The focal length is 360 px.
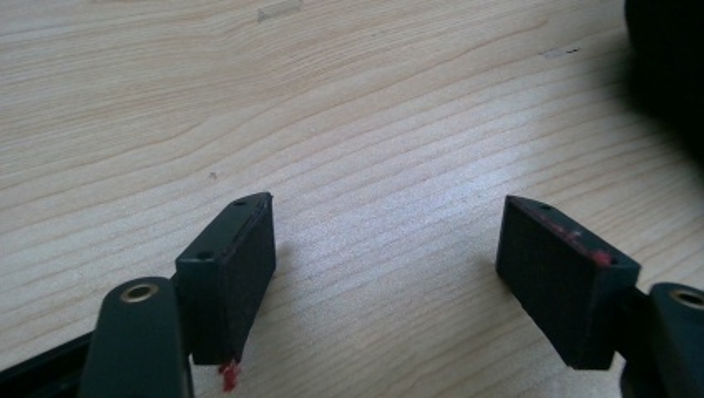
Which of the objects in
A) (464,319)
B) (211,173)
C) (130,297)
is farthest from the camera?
(211,173)

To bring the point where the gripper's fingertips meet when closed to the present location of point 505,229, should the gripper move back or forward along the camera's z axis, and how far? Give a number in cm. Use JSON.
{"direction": "back", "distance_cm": 2.3}

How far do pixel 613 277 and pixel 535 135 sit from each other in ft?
0.273

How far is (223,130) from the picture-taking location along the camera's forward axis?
134mm

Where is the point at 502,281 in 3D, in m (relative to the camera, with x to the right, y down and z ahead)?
(0.045, 0.024, 0.107)

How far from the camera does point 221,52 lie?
0.154 metres

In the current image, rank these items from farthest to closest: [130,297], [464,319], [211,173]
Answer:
[211,173]
[464,319]
[130,297]

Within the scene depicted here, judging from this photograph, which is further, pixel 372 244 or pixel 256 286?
pixel 372 244

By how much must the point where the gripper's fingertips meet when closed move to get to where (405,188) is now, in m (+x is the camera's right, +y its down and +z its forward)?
(0.009, -0.011, 0.009)

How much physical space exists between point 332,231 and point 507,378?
2.50 inches

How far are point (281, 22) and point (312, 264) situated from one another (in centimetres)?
11.5

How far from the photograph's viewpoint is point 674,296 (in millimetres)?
61

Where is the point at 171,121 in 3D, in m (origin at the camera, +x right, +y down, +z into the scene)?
(-0.068, -0.029, 0.135)

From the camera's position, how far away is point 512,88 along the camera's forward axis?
144mm

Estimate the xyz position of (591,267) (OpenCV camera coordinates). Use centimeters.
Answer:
(4.3, 1.2, 6.4)

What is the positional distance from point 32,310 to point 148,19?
130 millimetres

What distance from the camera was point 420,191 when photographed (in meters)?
0.122

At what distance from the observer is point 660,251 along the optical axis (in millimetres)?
112

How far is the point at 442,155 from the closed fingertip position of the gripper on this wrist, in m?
0.036

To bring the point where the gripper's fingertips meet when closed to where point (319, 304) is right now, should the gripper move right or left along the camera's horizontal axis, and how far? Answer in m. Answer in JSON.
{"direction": "left", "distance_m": 0.019}

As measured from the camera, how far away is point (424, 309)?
0.104 m

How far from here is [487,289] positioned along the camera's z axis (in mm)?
106

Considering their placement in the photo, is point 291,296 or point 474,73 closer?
point 291,296

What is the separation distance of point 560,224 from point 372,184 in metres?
0.061

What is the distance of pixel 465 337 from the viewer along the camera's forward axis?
100mm

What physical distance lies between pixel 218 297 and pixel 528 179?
107mm

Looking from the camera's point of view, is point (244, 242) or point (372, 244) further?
point (372, 244)
